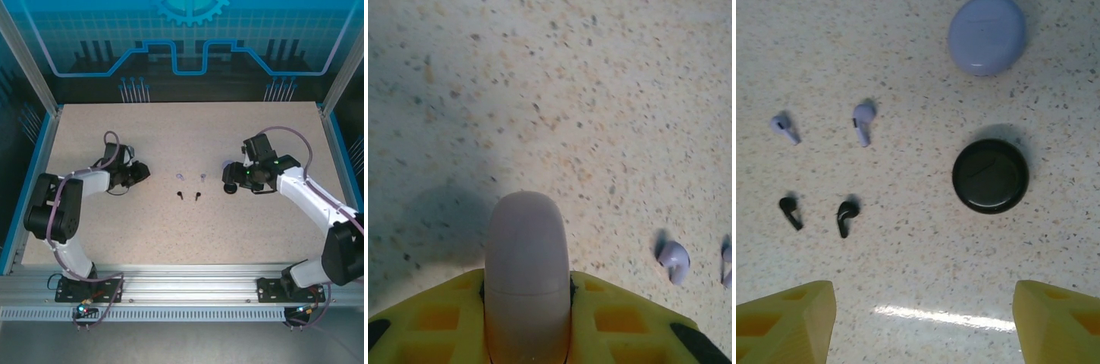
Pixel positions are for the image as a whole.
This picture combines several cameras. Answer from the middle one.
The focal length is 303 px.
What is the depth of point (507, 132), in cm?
12.0
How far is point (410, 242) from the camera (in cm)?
10.0
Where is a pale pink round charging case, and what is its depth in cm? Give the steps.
Position in the image: (527, 247)
Edge pixels: (484, 277), (570, 277)
Span in the image = 570 - 484 = 86 px
Actual span ≈ 2.2 cm
Depth = focal length * actual span / span in the image = 303 * 2.2 / 86 = 7.8 cm
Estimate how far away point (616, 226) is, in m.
0.158
